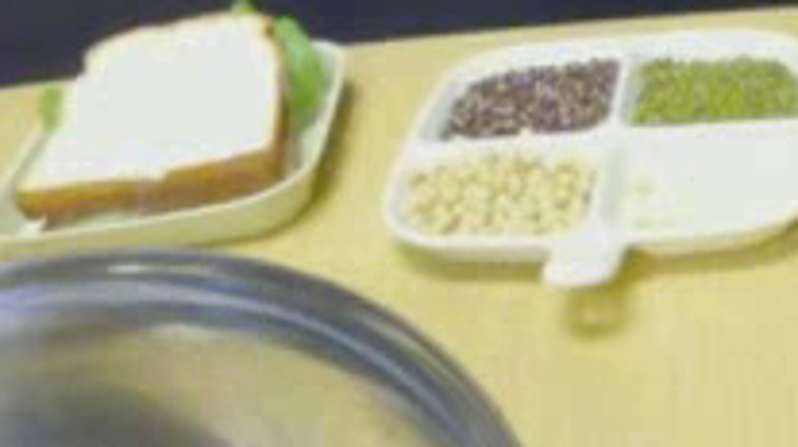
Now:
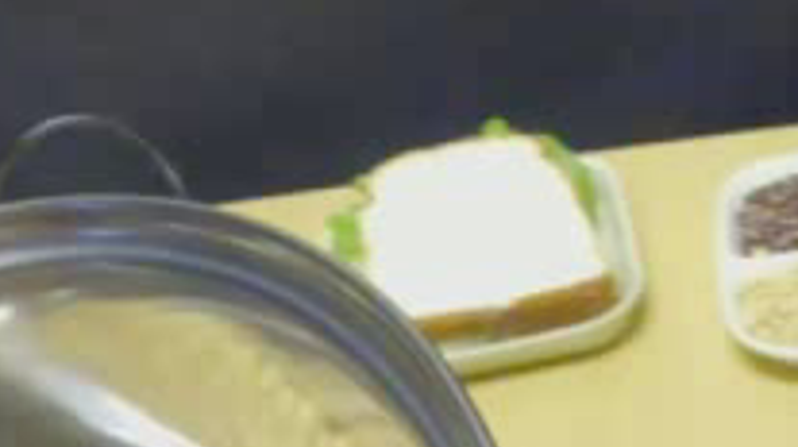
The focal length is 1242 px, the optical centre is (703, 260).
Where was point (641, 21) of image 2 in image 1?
out of view
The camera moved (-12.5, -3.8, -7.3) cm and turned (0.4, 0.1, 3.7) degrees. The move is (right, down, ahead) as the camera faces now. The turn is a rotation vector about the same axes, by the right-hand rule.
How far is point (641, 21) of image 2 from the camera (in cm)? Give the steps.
Match in image 1: out of view, so can't triangulate
Depth ≈ 75.7 cm
